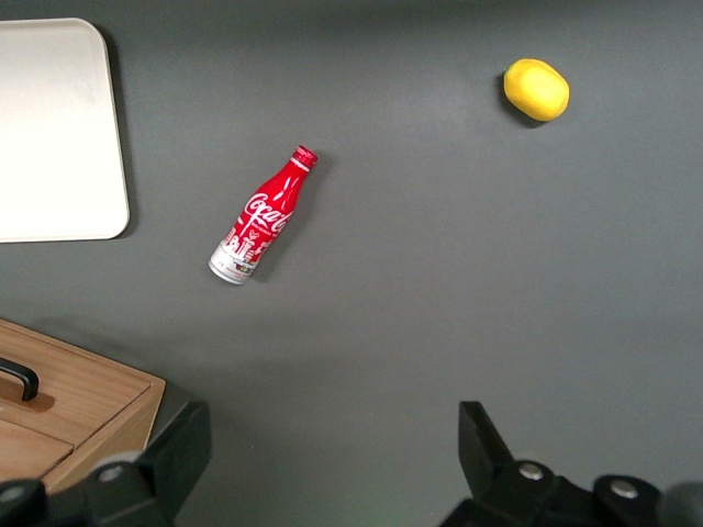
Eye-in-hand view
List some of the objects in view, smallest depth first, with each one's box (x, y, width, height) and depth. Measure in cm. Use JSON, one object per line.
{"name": "wooden drawer cabinet", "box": [0, 321, 165, 171], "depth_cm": 48.0}
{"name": "yellow lemon", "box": [503, 58, 67, 64], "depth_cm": 48.4}
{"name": "red coca-cola bottle", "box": [209, 146, 108, 138], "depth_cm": 50.9}
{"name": "white tray", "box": [0, 19, 129, 224], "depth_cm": 54.9}

